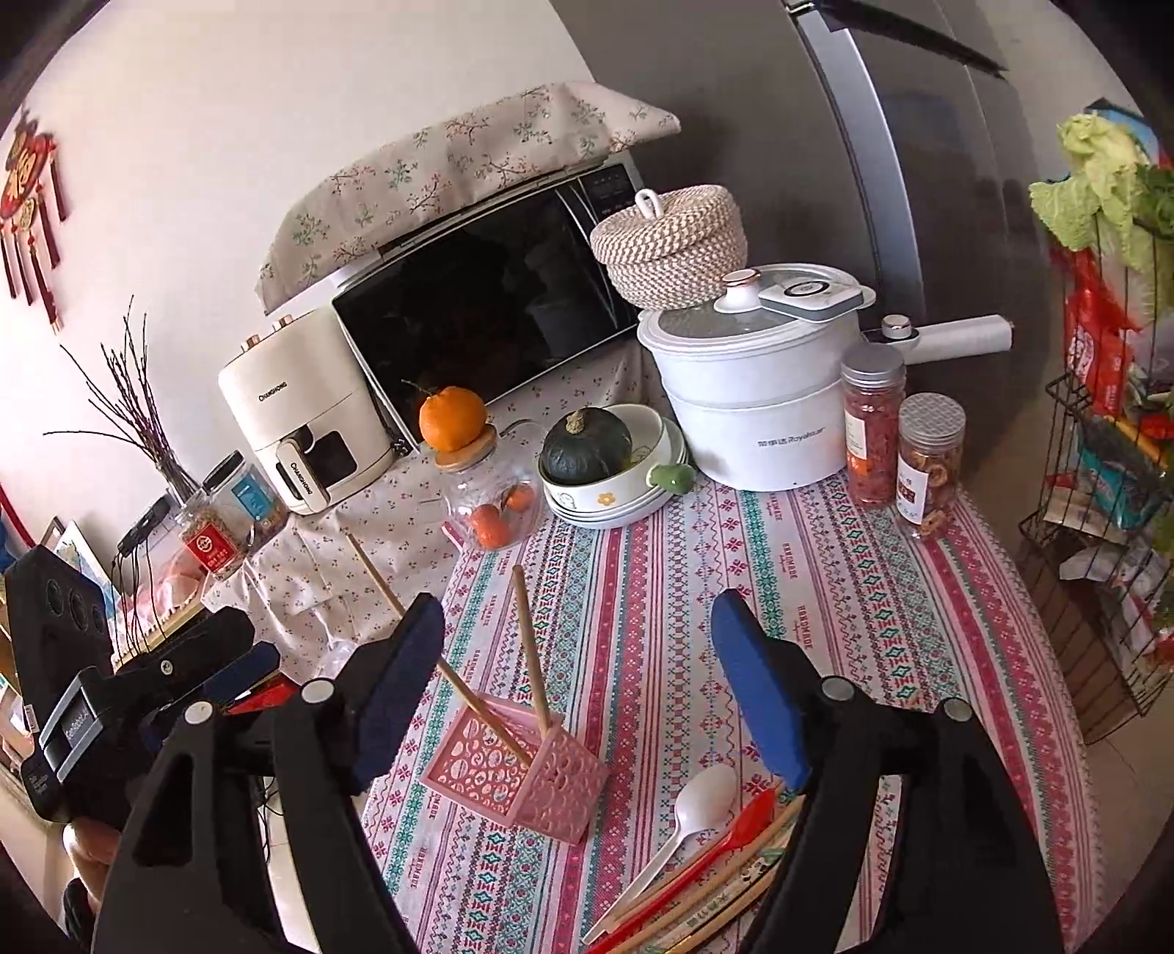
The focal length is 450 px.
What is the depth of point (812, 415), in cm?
36.1
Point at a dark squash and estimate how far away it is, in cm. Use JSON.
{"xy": [588, 445], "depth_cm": 46.9}
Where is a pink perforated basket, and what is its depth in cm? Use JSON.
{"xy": [552, 800], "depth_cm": 22.8}
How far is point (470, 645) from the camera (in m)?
0.444
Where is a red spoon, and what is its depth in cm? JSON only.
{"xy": [756, 816], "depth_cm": 20.9}
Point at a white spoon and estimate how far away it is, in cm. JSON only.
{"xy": [706, 796], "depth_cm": 23.4}
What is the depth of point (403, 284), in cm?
50.8
